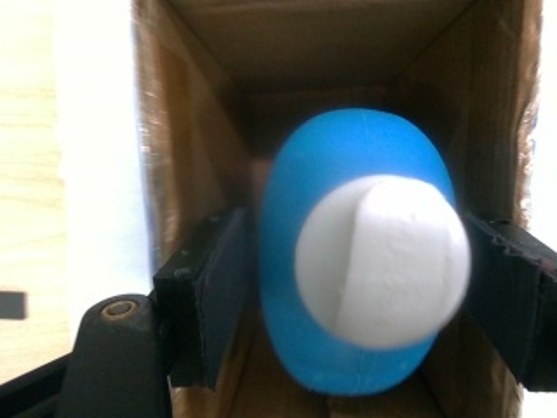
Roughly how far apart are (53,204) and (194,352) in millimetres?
267

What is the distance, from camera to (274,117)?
0.822ft

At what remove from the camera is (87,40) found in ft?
0.878

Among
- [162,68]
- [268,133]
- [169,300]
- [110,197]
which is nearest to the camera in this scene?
[169,300]

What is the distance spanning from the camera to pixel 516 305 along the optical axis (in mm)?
69

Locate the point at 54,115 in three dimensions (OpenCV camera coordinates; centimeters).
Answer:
(-15.9, -6.7, 28.4)

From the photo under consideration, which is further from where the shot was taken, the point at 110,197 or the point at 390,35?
the point at 110,197

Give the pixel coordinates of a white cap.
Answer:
(362, 262)

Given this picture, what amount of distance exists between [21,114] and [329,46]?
0.246 metres

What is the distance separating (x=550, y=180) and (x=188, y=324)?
0.275 m

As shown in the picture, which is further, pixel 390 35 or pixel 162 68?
pixel 390 35

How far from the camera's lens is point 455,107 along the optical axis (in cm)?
12.9

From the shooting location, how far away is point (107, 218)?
0.283m

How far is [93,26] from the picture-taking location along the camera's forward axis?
26.6 cm

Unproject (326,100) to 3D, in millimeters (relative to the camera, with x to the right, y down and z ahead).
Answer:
(32, -71, 245)

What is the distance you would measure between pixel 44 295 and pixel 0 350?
0.185 feet

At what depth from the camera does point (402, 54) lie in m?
0.165

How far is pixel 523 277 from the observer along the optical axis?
0.067 meters
